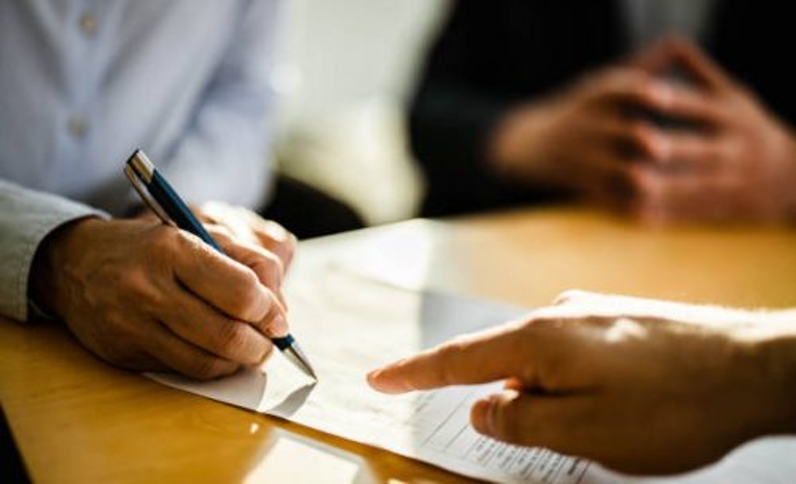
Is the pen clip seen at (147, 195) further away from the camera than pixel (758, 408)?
Yes
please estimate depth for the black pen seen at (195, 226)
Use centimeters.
Approx. 49.5 cm
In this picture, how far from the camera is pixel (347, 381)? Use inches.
Approx. 19.6 in
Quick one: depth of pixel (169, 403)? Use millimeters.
Approx. 471 mm
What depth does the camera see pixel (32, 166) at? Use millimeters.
Approx. 650 mm
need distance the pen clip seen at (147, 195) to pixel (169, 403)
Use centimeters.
Approx. 9.3 cm
